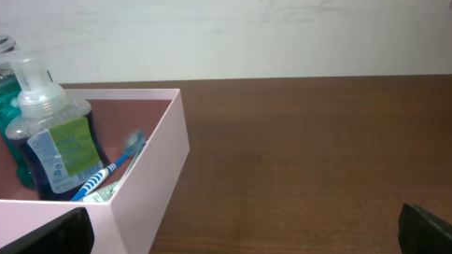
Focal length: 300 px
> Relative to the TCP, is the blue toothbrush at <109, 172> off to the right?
Nope
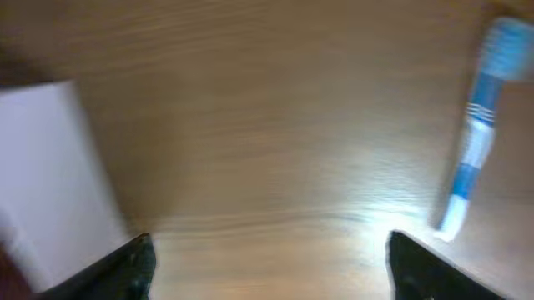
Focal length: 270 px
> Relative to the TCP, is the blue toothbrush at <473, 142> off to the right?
Yep
